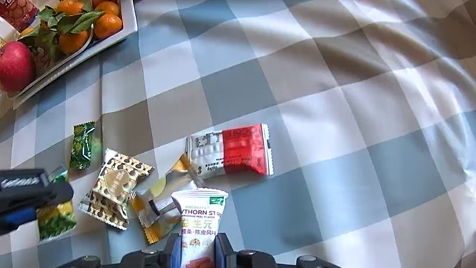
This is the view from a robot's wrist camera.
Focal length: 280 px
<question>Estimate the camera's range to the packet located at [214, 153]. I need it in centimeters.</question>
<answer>23.8 cm</answer>
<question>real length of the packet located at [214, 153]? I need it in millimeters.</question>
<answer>72 mm</answer>
